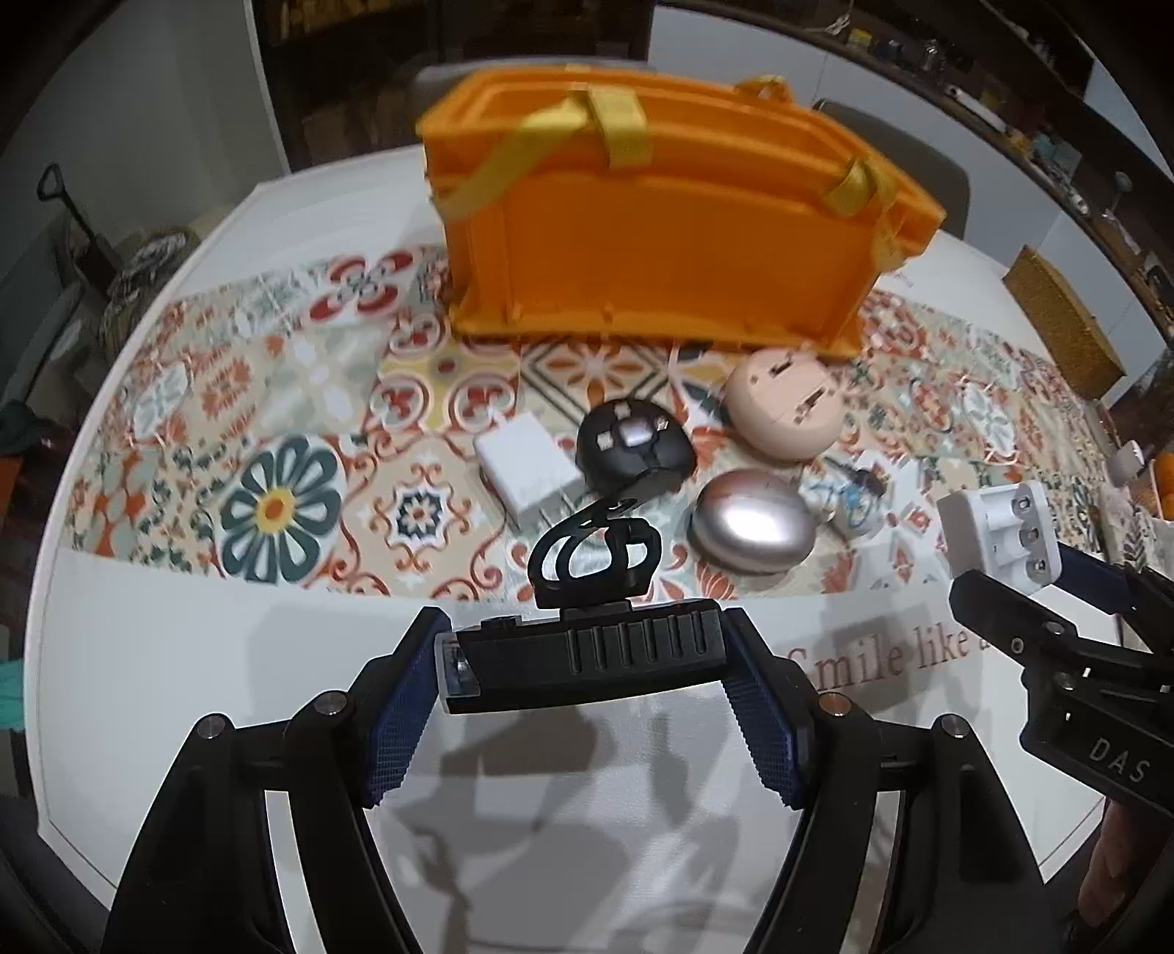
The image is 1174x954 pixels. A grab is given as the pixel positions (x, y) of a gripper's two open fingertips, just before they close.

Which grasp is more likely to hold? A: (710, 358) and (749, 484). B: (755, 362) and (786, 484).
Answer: B

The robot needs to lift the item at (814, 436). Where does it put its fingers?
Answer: [[715, 376], [836, 463]]

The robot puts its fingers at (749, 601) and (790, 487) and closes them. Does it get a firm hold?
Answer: Yes

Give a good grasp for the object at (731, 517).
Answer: [[713, 459], [783, 606]]

